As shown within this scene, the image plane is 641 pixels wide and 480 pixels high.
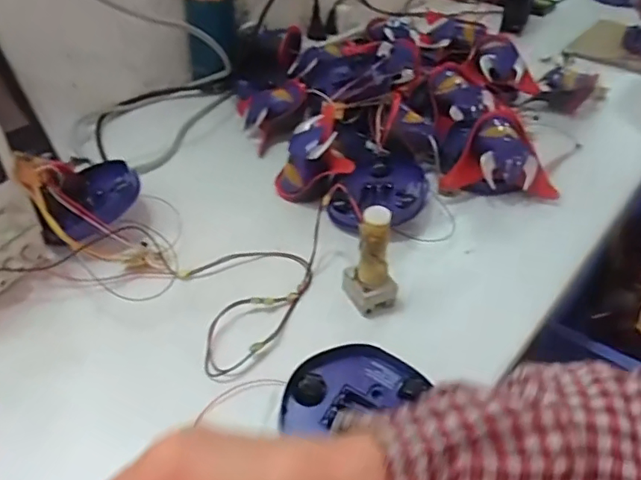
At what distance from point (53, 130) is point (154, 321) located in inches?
11.65

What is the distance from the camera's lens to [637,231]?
0.81m

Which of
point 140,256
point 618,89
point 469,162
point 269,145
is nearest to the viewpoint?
point 140,256

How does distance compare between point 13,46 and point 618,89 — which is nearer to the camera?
point 13,46

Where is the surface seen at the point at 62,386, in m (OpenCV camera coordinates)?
(-0.205, 0.117, 0.435)

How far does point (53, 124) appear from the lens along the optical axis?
633mm

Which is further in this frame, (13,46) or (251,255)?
(13,46)

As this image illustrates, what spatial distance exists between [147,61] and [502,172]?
484mm

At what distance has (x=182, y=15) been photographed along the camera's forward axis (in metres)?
0.73

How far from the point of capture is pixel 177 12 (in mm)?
727

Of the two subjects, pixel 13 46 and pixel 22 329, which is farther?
pixel 13 46

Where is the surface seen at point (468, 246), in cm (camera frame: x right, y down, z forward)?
(14.7, 0.6, 54.2)

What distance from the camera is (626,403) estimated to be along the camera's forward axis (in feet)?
0.94

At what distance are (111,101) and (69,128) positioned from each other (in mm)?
87

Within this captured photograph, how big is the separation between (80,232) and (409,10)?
81.3 cm

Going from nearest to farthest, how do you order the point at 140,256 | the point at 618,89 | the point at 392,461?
the point at 392,461 → the point at 140,256 → the point at 618,89

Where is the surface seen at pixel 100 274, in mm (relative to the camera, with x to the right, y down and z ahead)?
(-200, 32, 497)

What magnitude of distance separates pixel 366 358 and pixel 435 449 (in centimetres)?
16.2

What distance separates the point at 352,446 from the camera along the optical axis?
0.25 metres

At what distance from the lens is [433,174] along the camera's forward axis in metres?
0.65

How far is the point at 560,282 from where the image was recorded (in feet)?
1.95

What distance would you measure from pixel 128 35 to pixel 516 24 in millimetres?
750

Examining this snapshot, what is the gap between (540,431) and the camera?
25.6 centimetres
